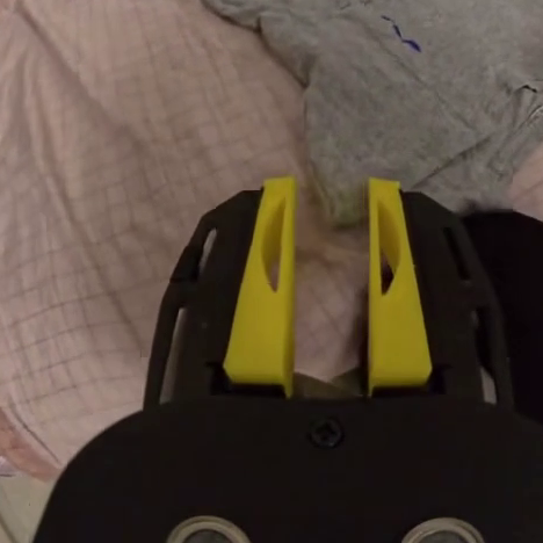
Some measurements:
Relative to the camera, the spot at pixel 121,79 sits at a depth of 12.9 in.
From where the picture was taken, the spot at pixel 446,43 is about 12.0 in away.
Along the camera's viewing axis, the spot at pixel 472,160 is 11.2 in out.
Along the camera's viewing axis, the spot at pixel 132,294 is 11.7 in out.
The photo places the spot at pixel 332,325 at a depth of 11.3 in.
The direct distance between the spot at pixel 209,65 and the spot at pixel 121,79 works out to 4.4 in.
